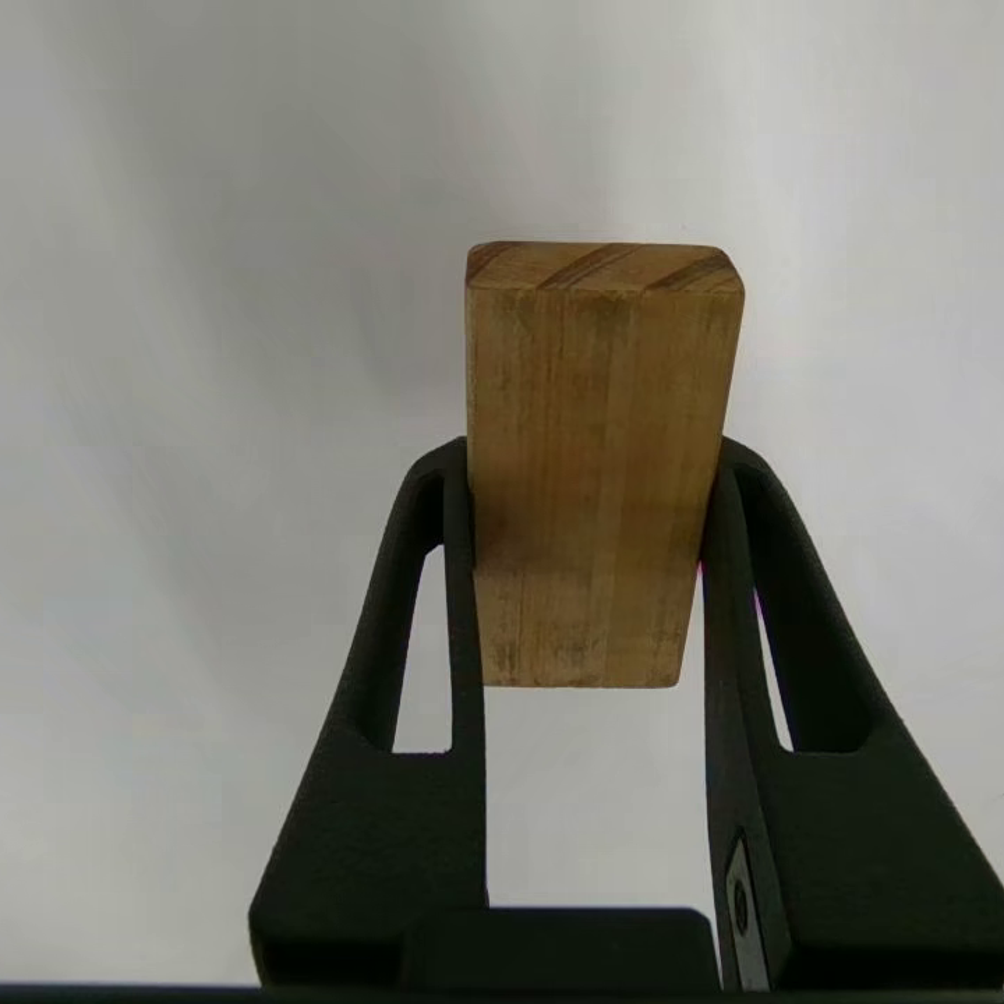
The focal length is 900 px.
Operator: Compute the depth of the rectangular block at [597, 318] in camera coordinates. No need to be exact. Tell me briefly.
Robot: 11 cm or so.
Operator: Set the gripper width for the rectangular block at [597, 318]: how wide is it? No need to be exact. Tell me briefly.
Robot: Around 3 cm, I'd say.
